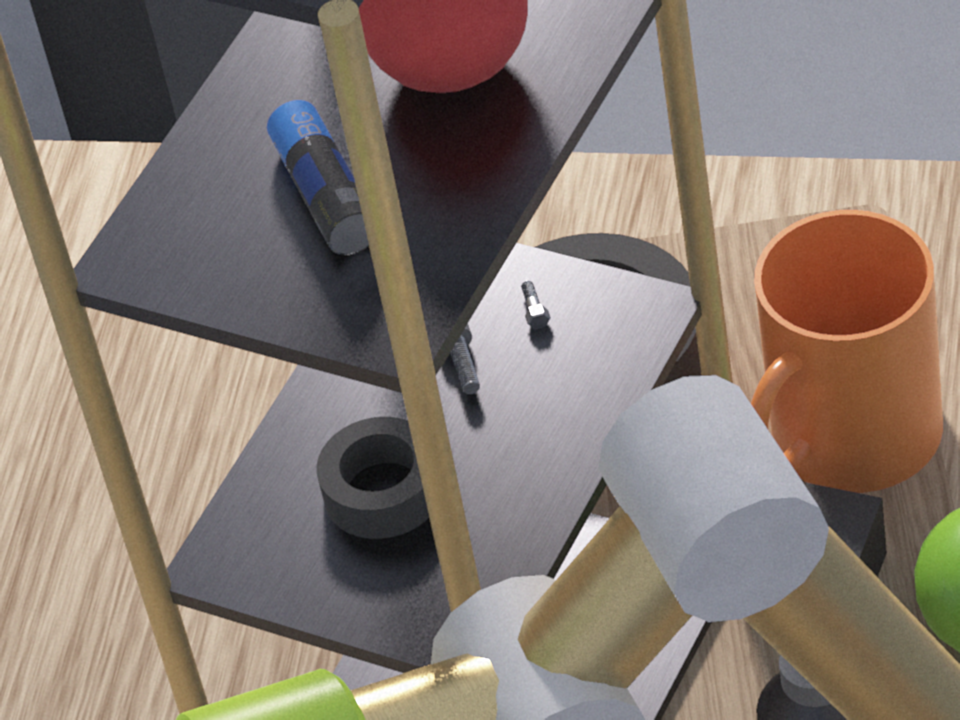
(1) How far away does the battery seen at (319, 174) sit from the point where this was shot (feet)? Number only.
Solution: 4.6
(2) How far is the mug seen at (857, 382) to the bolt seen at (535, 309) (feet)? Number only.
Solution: 0.6
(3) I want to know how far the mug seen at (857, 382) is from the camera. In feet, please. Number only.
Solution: 5.6
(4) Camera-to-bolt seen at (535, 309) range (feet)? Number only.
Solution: 5.3
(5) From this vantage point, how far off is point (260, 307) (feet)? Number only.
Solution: 4.5
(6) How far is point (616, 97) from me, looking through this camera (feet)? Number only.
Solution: 11.0
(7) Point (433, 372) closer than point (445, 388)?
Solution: Yes
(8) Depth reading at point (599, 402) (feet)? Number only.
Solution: 5.2
